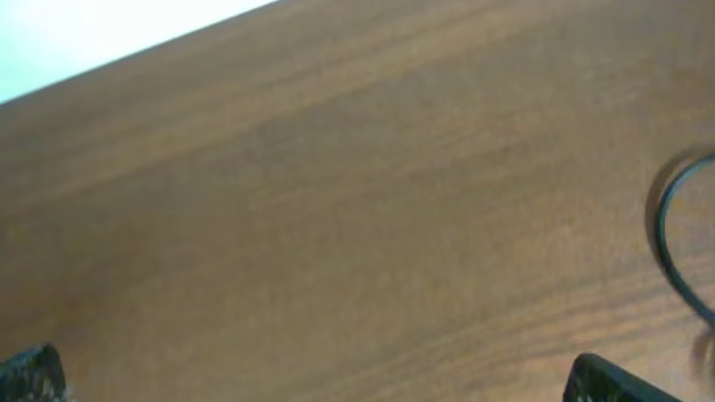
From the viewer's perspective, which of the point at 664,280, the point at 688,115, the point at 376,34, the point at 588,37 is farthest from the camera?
the point at 376,34

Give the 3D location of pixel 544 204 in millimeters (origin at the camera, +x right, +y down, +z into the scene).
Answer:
(141, 2, 405)

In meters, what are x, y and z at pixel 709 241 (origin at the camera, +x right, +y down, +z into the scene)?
(0.241, 0.028, 0.374)

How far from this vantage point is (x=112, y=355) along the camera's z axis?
40.7 cm

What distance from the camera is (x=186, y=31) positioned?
0.553 metres

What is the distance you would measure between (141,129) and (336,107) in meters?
0.197

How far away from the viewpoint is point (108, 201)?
473 millimetres

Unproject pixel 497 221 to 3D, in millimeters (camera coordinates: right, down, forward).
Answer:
(105, 16, 404)

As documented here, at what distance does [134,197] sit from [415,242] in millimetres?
260

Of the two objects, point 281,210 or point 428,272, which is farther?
point 281,210

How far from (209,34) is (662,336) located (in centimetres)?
48.5

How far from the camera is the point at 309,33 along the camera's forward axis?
0.523 meters

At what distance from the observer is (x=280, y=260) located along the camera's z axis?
1.375 feet

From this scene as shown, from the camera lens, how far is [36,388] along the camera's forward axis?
0.082 meters

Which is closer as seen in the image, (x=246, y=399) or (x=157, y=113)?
(x=246, y=399)

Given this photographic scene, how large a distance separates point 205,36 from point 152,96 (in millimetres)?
87

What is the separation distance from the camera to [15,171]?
1.671 ft

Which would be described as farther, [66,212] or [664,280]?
[66,212]

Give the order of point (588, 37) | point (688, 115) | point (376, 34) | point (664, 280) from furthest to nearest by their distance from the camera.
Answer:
1. point (376, 34)
2. point (588, 37)
3. point (688, 115)
4. point (664, 280)

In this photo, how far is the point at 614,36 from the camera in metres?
0.461

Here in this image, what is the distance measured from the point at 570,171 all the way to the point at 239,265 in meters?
0.271

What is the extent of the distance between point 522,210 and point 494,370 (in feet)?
0.395

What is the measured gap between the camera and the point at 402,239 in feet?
1.348
